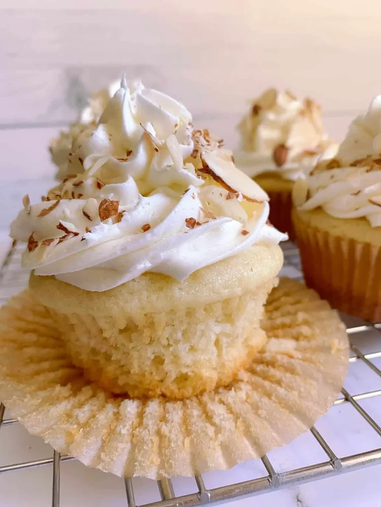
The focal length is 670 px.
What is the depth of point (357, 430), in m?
0.172
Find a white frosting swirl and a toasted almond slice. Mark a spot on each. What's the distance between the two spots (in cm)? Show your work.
White frosting swirl: at (143, 200), depth ≈ 16.5 cm
Toasted almond slice: at (231, 177), depth ≈ 18.2 cm
Gap in the image plane ≈ 2.4 cm
Depth gap = 18.2 - 16.5 = 1.7 cm
Distance = √(gap in the image plane² + depth gap²) = √(2.4² + 1.7²) = 2.9 cm
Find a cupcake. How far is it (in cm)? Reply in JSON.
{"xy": [153, 253], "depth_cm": 16.0}
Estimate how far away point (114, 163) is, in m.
0.176
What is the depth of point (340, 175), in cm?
21.0
